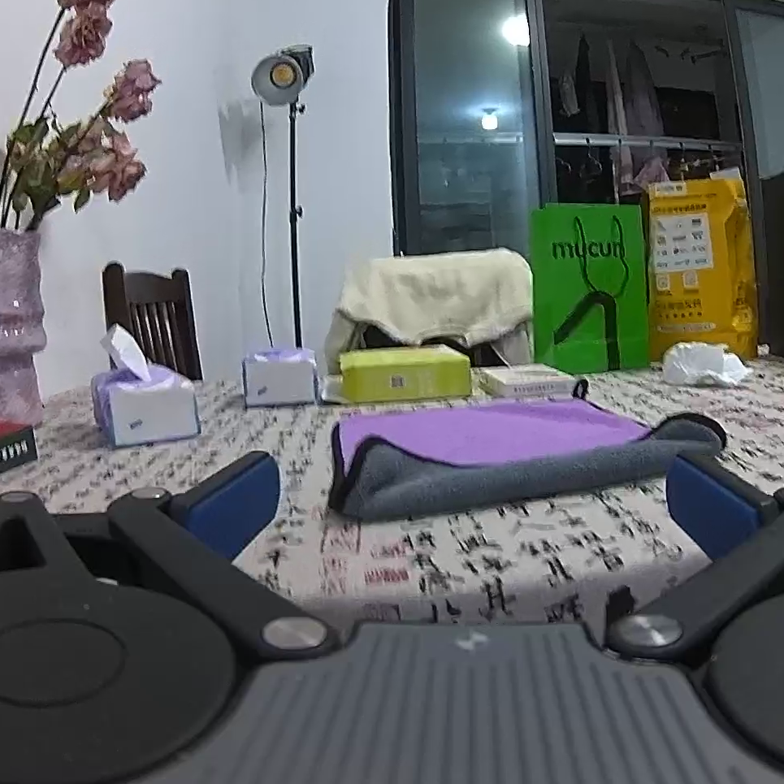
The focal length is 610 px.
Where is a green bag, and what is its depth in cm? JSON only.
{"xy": [587, 283], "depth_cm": 94.5}
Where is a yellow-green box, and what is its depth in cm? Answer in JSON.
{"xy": [403, 376], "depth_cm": 77.9}
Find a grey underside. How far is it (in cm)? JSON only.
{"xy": [512, 483], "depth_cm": 38.9}
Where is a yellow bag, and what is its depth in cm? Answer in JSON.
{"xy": [700, 270], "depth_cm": 95.1}
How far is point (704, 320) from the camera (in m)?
0.950
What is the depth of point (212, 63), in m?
1.764
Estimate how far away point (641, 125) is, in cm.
359.1
